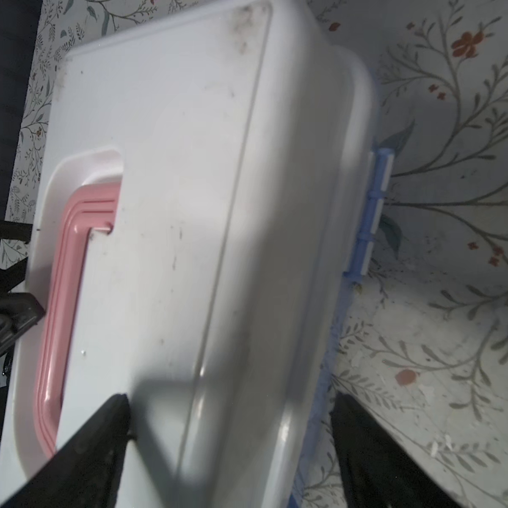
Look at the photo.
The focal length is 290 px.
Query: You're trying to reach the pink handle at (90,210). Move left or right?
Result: left
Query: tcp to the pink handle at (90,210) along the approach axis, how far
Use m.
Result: 0.057 meters
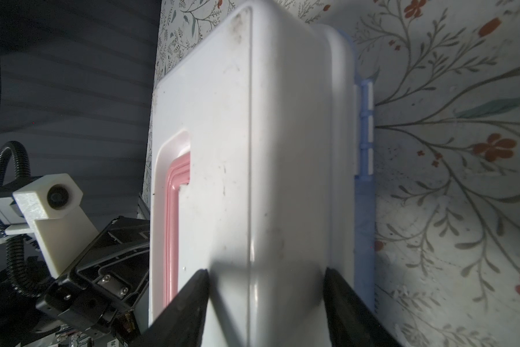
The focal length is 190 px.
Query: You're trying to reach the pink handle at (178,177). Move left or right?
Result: left
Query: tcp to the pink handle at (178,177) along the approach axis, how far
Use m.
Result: 0.054 meters
